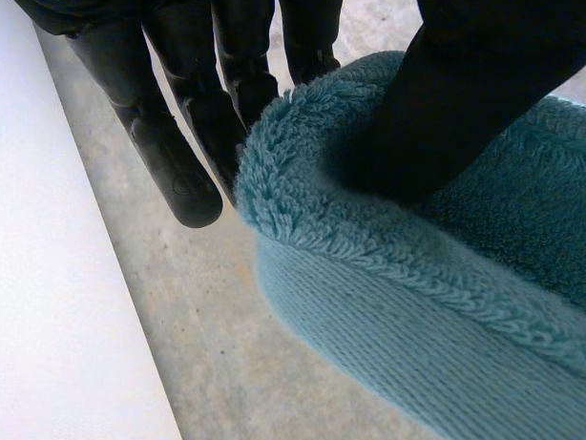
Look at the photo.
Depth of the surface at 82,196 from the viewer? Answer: ~78.9 cm
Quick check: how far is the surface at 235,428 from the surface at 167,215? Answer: ~43.3 cm
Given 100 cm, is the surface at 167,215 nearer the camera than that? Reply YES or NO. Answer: YES
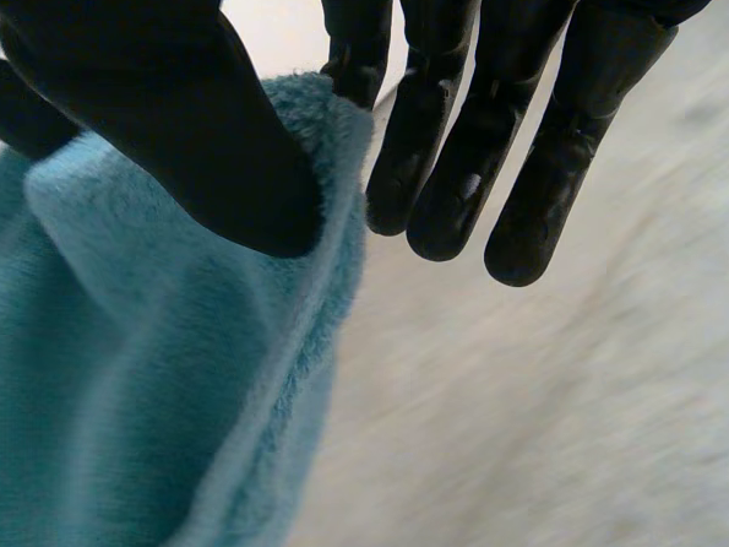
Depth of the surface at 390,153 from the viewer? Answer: ~43.2 cm
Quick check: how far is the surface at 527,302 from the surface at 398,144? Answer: ~33.7 cm
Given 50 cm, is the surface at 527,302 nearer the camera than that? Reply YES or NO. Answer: NO
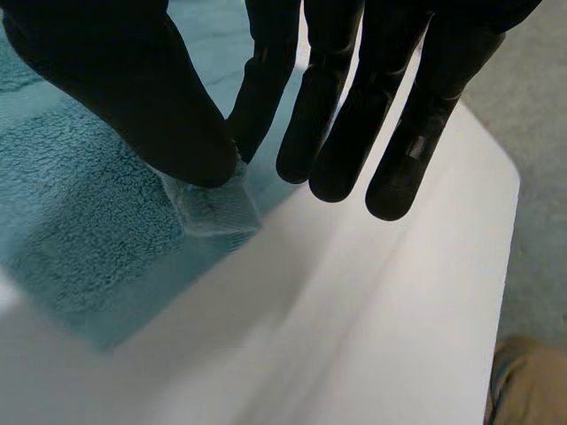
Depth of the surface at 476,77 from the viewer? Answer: ~57.4 cm
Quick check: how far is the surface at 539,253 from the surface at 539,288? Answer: ~8.2 cm
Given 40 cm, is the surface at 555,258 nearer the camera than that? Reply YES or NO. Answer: NO
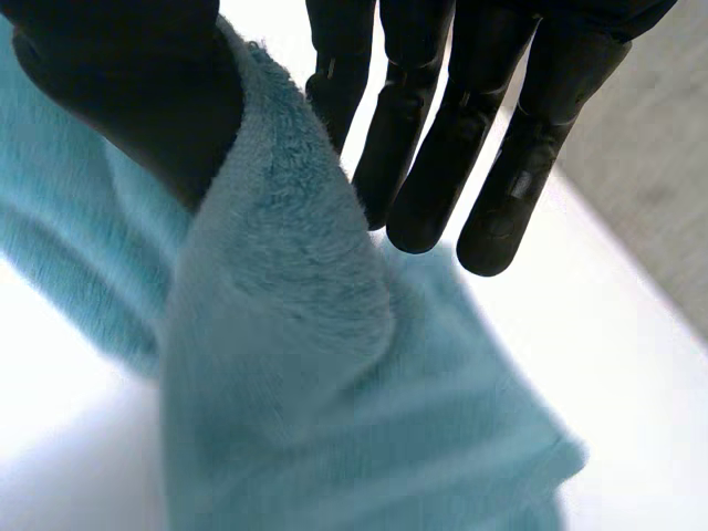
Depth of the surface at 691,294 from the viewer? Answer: ~54.1 cm
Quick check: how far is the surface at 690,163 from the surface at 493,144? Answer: ~22.8 cm
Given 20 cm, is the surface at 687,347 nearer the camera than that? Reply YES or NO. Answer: NO
